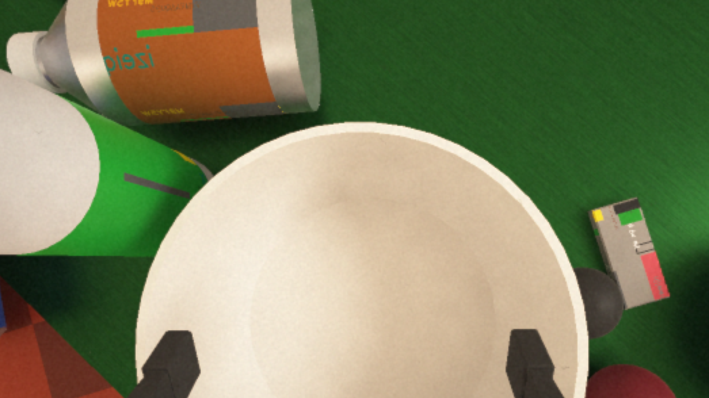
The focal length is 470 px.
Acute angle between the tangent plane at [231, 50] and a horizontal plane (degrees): 29 degrees
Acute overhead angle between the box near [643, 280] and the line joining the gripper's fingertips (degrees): 74 degrees
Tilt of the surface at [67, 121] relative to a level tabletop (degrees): 90 degrees
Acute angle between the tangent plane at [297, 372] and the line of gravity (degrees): 90 degrees
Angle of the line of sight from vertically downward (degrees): 10 degrees
